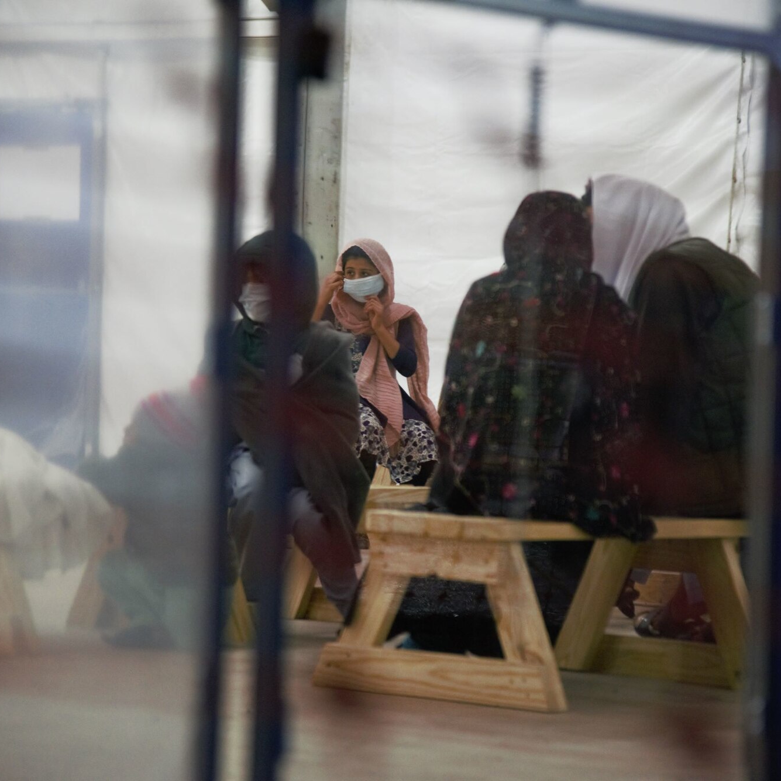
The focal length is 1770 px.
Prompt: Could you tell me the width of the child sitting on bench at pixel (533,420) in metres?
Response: 0.52 m

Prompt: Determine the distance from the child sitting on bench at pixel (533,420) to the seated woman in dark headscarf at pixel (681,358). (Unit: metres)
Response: 0.43 m

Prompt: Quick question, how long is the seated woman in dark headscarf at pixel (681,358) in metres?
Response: 1.18 m

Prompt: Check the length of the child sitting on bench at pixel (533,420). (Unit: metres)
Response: 1.24 m

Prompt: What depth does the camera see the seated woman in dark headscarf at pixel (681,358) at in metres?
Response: 4.73 m

